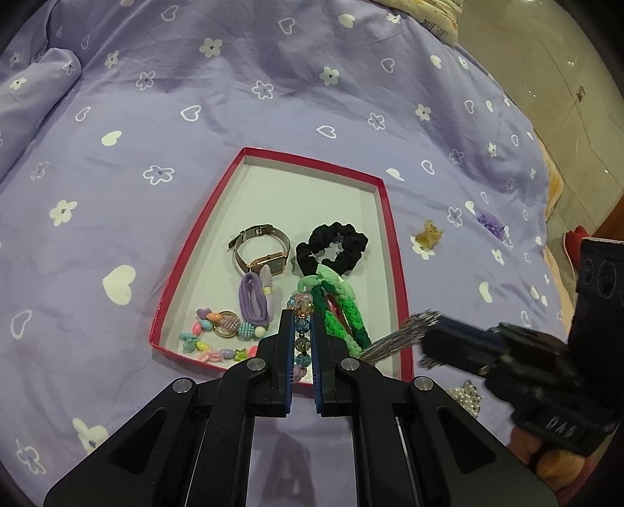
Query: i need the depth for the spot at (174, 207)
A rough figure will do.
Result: about 24 centimeters
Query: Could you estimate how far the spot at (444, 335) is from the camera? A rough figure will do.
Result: about 10 centimeters
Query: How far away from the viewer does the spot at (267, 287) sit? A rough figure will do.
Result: about 20 centimeters
